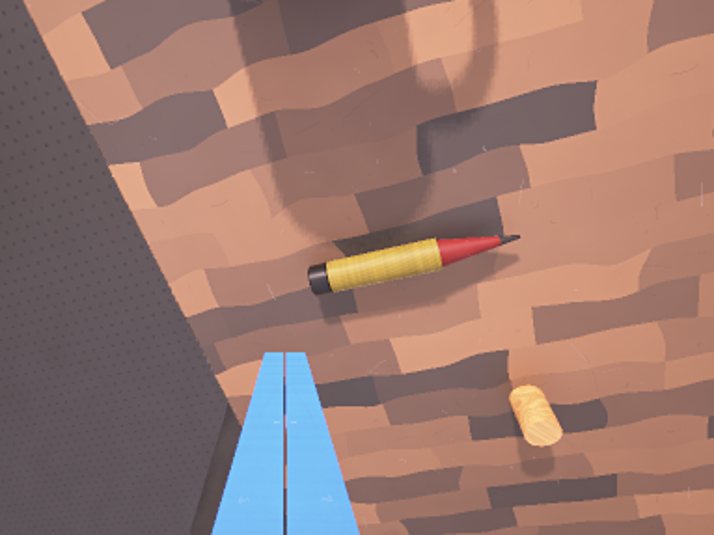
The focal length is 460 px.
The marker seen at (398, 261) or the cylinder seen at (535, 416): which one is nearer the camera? marker
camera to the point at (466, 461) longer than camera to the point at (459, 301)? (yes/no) Yes
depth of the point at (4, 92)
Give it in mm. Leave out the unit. 1061
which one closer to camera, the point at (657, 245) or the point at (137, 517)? point at (657, 245)
